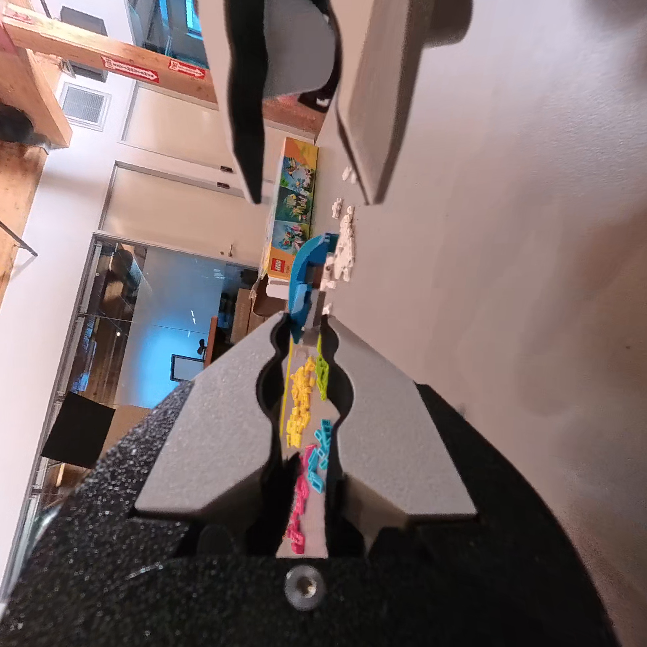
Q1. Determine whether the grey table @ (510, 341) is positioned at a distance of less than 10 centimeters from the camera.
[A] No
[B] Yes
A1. [A] No

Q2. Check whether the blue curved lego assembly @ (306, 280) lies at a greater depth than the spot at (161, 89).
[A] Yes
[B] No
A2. [B] No

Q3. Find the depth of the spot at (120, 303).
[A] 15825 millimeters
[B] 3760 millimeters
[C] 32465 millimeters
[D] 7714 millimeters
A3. [B] 3760 millimeters

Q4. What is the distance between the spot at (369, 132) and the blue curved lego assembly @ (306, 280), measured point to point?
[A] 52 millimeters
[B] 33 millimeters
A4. [A] 52 millimeters

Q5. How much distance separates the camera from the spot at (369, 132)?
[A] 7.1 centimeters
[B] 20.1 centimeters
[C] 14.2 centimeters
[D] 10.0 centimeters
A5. [D] 10.0 centimeters

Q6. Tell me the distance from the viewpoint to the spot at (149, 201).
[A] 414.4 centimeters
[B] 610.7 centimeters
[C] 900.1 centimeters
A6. [A] 414.4 centimeters

